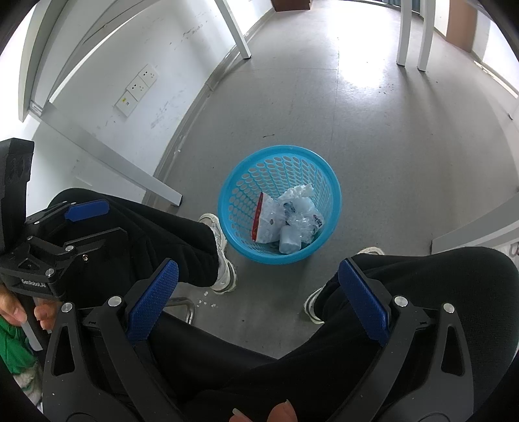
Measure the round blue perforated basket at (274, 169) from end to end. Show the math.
Actual size ≈ 26.6 cm
Opposite edges: (224, 233), (336, 177)
Apparent size = √((336 − 224)² + (233 − 177)²) = 125 px
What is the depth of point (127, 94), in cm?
57.7
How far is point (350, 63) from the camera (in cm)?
83.7
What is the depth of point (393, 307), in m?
0.062
